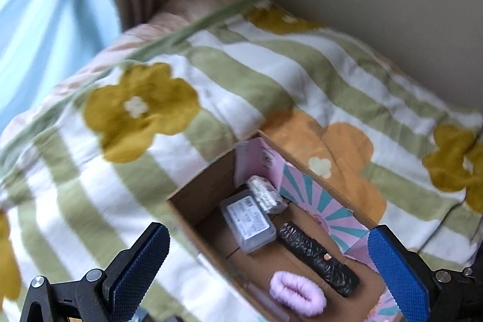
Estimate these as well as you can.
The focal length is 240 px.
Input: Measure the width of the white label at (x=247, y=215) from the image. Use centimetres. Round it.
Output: It's about 4 centimetres across.
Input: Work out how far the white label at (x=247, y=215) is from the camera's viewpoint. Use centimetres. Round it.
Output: 35 centimetres, roughly.
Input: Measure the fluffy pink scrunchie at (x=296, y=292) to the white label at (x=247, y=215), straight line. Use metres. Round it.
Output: Around 0.13 metres, point to point.
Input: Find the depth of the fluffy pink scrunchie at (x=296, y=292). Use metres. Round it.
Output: 0.28 metres from the camera.
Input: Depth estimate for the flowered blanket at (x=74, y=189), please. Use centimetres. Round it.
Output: About 33 centimetres from the camera.
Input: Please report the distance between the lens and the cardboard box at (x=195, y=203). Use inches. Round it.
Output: It's roughly 13 inches from the lens.
